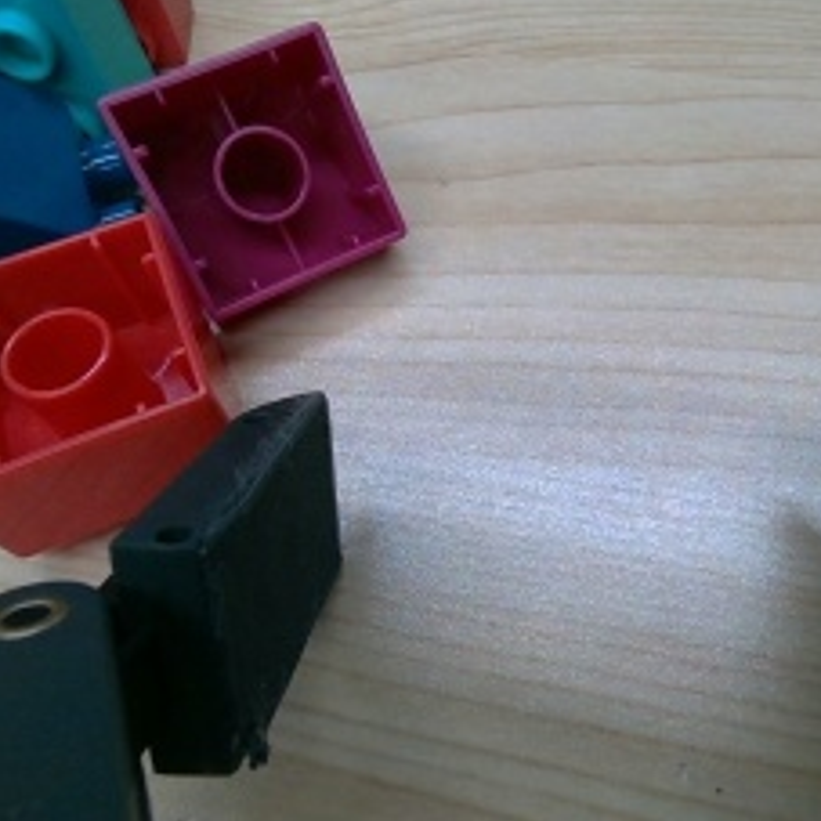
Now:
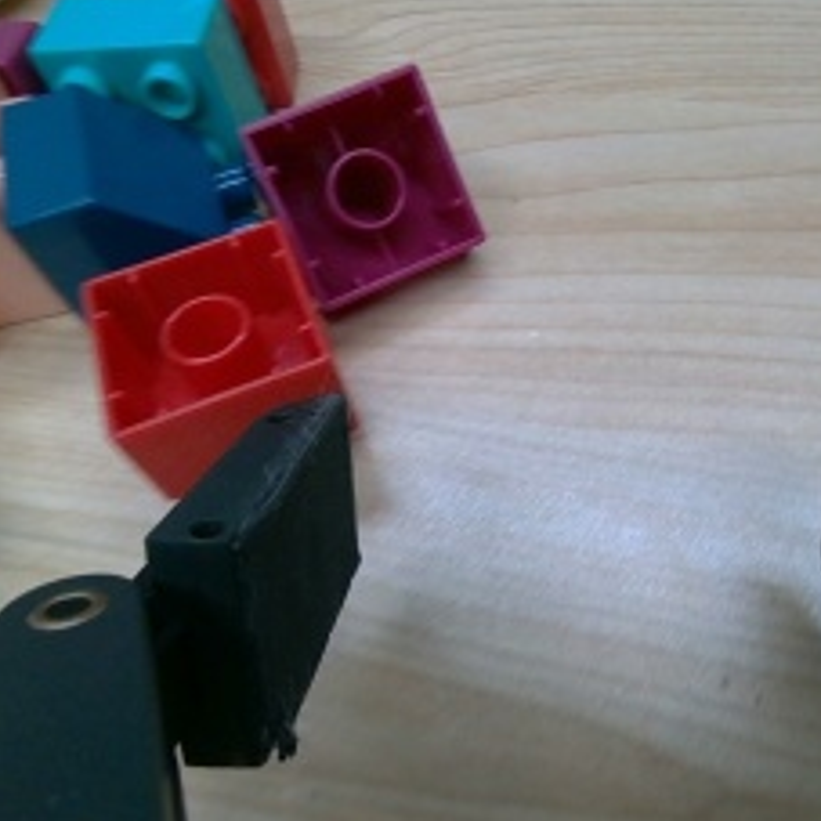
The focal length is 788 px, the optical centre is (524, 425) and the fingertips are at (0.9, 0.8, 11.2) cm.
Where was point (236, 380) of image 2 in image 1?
[93, 419]
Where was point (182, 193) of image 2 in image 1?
[36, 175]
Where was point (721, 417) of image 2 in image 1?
[683, 445]
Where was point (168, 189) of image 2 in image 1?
[15, 171]
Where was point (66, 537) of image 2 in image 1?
out of view
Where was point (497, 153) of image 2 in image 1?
[422, 127]
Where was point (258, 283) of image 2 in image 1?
[124, 294]
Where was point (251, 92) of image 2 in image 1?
[132, 46]
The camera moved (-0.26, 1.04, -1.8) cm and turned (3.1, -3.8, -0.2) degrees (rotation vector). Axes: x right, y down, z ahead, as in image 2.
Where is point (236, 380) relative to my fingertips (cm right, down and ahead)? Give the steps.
Match in image 1: (93, 419)
Lens distortion: small
Corrected for the turn = (93, 419) rotated by (-3.1, 3.8, 0.2) degrees = (158, 460)
Disparity in y = 460 − 380 = 80 px
Pixels from centre = 460 − 425 = 35 px
Depth = (focal length × move down − pixels from centre × move ahead) ÷ disparity = (788 × 1.04 − 35 × (-1.8)) ÷ 80 = (819.52 − (-63)) ÷ 80 = 882.52 ÷ 80 = 11.0 cm
Right of the camera = (x − centre x) × depth ÷ focal length = (236 − 524) × 11.0 ÷ 788 = -4.0 cm
Down from the camera = (y − centre y) × depth ÷ focal length = (380 − 425) × 11.0 ÷ 788 = -0.6 cm
From the fingertips = (right, down, depth) − fingertips = (-4.0, -0.6, 11.0) − (0.9, 0.8, 11.2) = (-4.9, -1.4, -0.2) cm
Between the fingers? maybe
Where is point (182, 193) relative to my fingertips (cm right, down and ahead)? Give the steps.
Match in image 1: (36, 175)
Lens distortion: small
Corrected for the turn = (36, 175) rotated by (-3.1, 3.8, 0.2) degrees = (113, 228)
Disparity in x = 113 − 182 = -69 px
Pixels from centre = 113 − 524 = -411 px
Depth = (focal length × move right − pixels from centre × move ahead) ÷ disparity = (788 × (-0.26) − (-411) × (-1.8)) ÷ (-69) = (-204.88 − 739.8) ÷ (-69) = -944.68 ÷ (-69) = 13.7 cm
Right of the camera = (x − centre x) × depth ÷ focal length = (182 − 524) × 13.7 ÷ 788 = -5.9 cm
Down from the camera = (y − centre y) × depth ÷ focal length = (193 − 425) × 13.7 ÷ 788 = -4.0 cm
From the fingertips = (right, down, depth) − fingertips = (-5.9, -4.0, 13.7) − (0.9, 0.8, 11.2) = (-6.8, -4.8, 2.5) cm
Between the fingers? no
